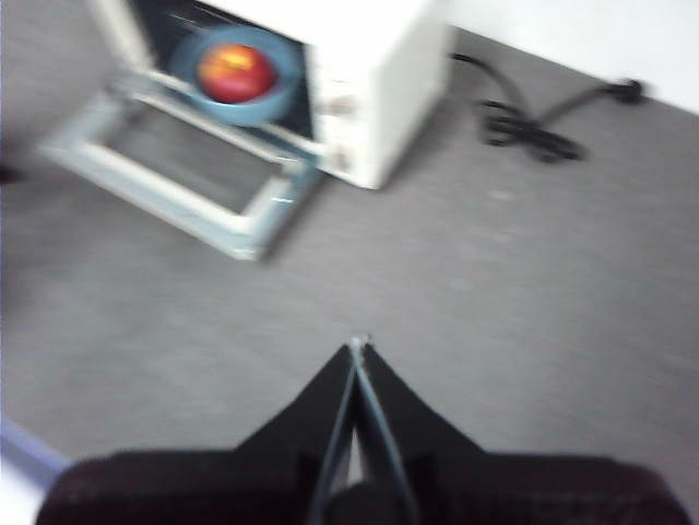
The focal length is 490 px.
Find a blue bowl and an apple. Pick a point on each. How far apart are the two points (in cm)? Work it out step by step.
Blue bowl: at (270, 106), depth ≈ 51.4 cm
Apple: at (236, 73), depth ≈ 51.1 cm
Offset across the image ≈ 4.7 cm
Depth offset = 51.4 - 51.1 = 0.3 cm
Distance = sqrt(offset across the image^2 + depth offset^2) = sqrt(4.7^2 + 0.3^2) = 4.7 cm
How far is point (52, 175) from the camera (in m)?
0.62
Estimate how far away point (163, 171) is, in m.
0.63
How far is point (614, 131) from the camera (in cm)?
67.3
